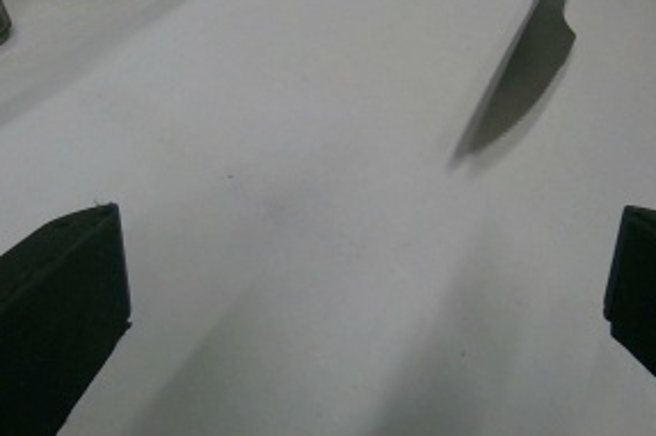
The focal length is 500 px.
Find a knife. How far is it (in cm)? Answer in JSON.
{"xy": [538, 51], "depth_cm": 21.0}
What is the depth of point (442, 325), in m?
0.13
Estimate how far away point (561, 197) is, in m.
0.16
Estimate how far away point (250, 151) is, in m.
0.16
